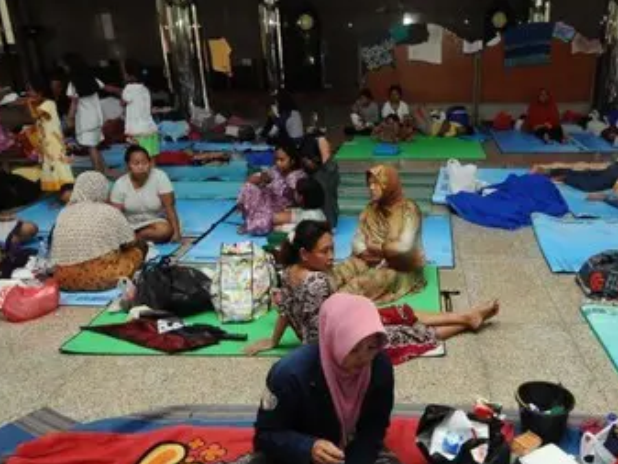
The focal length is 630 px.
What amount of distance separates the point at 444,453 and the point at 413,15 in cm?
1401

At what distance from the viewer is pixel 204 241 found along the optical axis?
647 cm

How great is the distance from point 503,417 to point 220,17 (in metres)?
14.2

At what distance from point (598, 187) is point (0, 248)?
254 inches

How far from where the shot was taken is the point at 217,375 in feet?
13.3

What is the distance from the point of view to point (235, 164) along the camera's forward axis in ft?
31.8

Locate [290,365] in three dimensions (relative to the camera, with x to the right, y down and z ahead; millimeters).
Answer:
(-67, 536, 2535)

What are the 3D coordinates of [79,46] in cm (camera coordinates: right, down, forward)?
(-539, -441, 1636)

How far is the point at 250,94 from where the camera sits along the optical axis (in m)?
15.9

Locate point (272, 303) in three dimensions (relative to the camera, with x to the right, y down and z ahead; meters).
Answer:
(-0.26, 0.55, 4.86)

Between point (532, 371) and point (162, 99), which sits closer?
point (532, 371)

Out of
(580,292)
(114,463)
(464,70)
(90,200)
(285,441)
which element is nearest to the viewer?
(285,441)

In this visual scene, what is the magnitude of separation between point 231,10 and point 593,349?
533 inches

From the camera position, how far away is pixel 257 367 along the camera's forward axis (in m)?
4.10

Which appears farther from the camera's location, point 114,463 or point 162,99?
point 162,99

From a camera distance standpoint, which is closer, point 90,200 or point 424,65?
point 90,200

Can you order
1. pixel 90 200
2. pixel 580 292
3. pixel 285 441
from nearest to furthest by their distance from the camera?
pixel 285 441 → pixel 580 292 → pixel 90 200

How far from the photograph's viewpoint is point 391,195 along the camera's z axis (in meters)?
5.00

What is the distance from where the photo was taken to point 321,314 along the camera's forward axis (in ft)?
8.50

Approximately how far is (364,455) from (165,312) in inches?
99.5

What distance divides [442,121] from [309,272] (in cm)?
847

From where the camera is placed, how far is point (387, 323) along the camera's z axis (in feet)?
14.2

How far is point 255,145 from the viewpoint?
11.0 meters
